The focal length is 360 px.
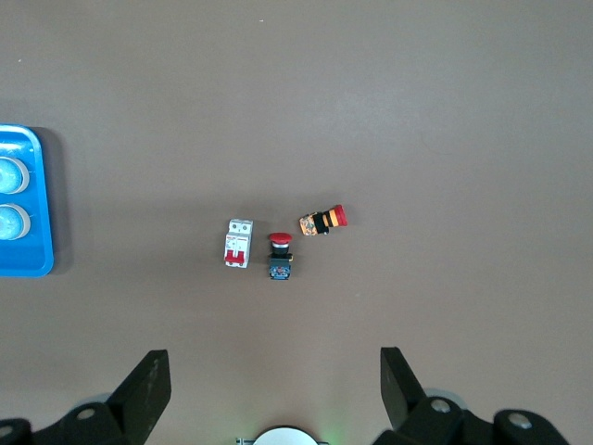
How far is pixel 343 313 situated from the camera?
0.671 meters

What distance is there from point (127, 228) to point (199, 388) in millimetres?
345

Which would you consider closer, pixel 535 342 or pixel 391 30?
pixel 391 30

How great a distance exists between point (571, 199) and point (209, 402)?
773 millimetres

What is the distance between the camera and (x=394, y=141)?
0.605 meters

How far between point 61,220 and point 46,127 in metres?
0.162

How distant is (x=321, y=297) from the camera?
0.664 metres

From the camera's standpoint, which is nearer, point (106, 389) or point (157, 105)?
point (157, 105)

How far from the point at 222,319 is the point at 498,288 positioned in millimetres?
516

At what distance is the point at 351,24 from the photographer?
57.0 centimetres

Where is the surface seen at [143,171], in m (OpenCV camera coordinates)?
(-0.271, -0.091, 0.622)

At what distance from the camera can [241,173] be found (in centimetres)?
62.0

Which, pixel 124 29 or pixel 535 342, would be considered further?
pixel 535 342

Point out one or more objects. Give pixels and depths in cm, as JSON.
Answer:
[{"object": "bells", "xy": [10, 175], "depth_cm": 59.5}]

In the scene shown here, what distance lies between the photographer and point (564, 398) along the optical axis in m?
0.698

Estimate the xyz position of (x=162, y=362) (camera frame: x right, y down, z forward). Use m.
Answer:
(-0.054, 0.055, 0.142)

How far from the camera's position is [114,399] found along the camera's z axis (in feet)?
0.377

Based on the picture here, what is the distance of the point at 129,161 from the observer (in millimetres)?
619
